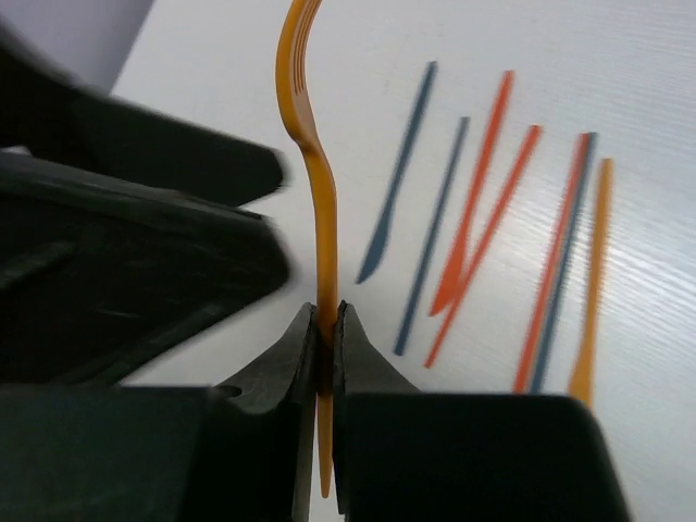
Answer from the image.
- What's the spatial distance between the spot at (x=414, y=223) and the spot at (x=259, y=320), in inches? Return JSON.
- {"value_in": 6.4}
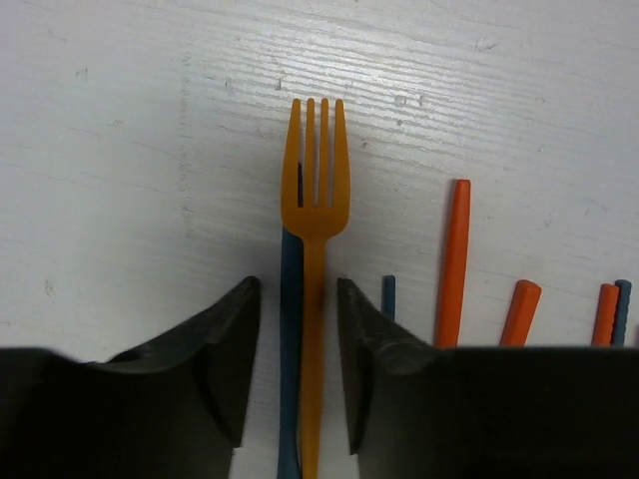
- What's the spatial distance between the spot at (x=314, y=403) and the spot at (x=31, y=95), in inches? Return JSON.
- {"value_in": 6.1}
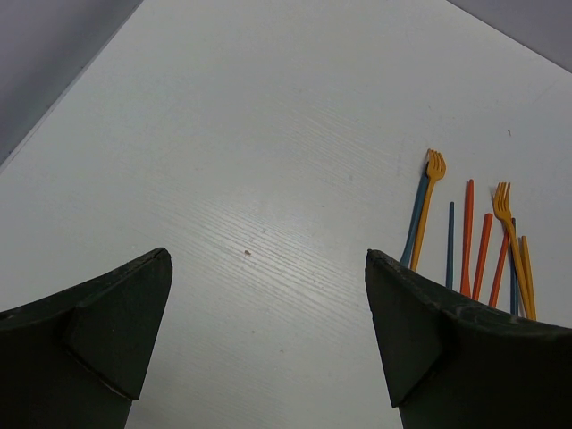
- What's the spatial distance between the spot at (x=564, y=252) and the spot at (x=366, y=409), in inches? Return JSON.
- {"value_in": 13.2}
